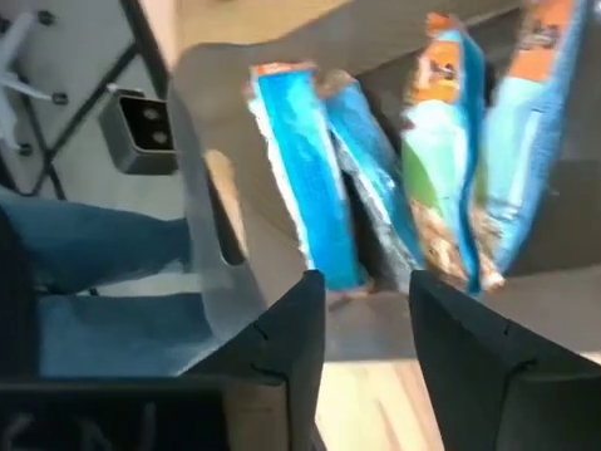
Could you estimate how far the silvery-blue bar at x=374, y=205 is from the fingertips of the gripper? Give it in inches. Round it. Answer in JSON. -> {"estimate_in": 3}
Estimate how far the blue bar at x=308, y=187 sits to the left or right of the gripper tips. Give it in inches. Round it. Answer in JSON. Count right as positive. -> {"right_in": -1}
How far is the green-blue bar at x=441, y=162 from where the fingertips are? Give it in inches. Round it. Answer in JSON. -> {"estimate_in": 3}
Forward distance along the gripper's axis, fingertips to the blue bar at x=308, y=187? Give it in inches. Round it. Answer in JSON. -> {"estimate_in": 4}
